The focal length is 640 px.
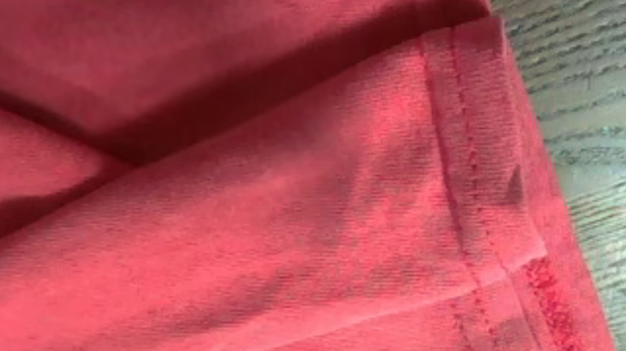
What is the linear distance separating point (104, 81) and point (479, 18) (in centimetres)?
8.1

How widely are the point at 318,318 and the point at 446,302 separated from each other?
0.03 meters

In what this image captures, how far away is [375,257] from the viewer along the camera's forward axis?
0.14 m

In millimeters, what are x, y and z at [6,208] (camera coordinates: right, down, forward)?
(-76, 8, 153)

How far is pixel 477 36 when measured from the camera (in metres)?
0.13

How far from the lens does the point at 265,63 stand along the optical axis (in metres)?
0.14

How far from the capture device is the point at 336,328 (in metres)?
0.16

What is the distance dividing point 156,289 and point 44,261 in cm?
2.8

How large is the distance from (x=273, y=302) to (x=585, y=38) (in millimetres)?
89

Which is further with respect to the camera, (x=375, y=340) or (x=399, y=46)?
(x=375, y=340)

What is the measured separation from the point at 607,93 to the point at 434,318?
0.218 ft

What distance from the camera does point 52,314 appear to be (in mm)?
157

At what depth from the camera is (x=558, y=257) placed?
15.3cm

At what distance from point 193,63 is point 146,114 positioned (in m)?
0.02

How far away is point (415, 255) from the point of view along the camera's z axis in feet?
0.47

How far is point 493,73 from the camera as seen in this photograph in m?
0.13

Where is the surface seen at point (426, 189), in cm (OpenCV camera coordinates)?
(2.4, 0.3, 13.7)

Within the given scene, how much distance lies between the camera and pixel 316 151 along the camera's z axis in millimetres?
137

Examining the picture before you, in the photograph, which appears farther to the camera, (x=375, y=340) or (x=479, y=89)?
(x=375, y=340)

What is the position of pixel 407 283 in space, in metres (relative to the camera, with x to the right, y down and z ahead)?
(0.021, 0.025, 0.147)

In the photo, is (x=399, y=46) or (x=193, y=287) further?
(x=193, y=287)
